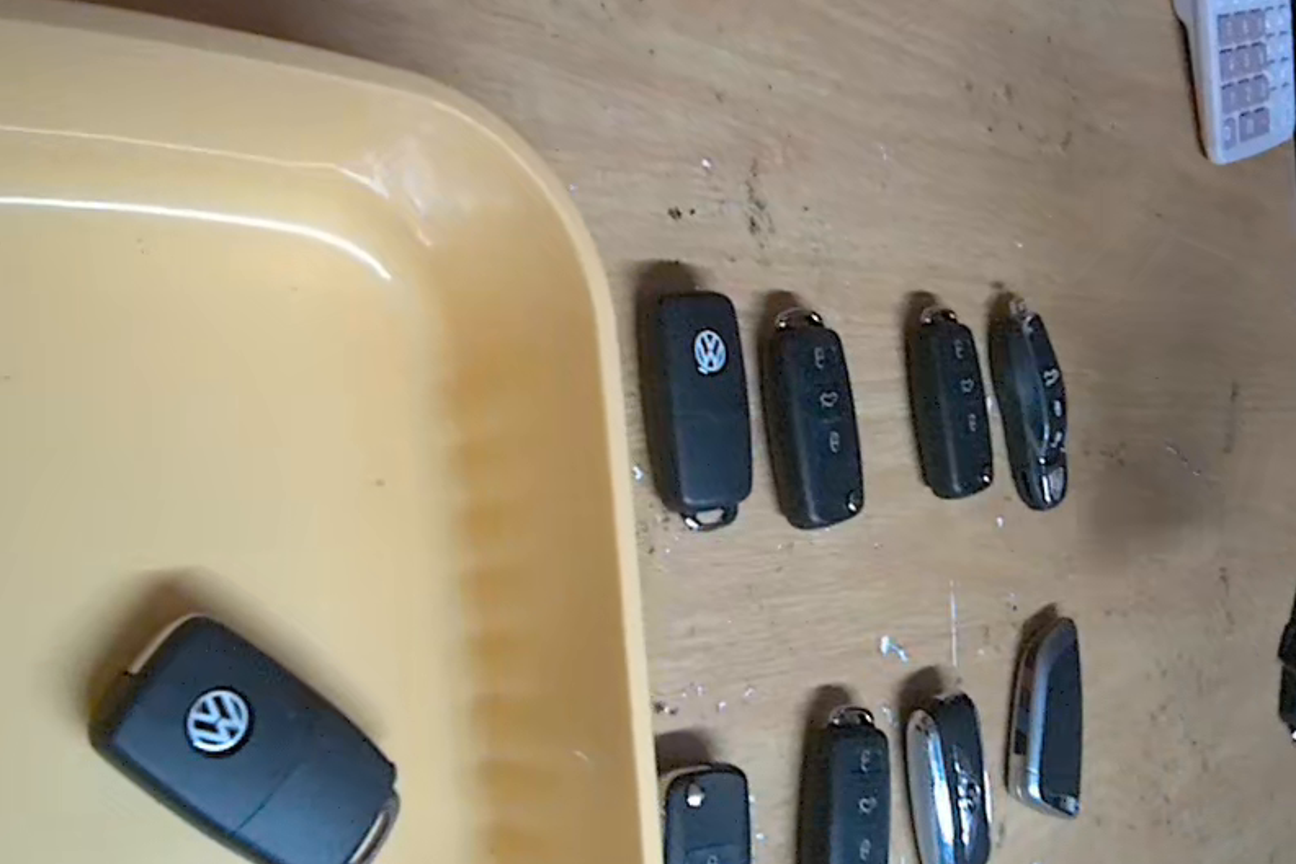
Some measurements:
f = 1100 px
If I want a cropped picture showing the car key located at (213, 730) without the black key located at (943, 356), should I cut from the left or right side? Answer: Right
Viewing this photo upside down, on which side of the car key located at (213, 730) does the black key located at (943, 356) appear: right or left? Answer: Left
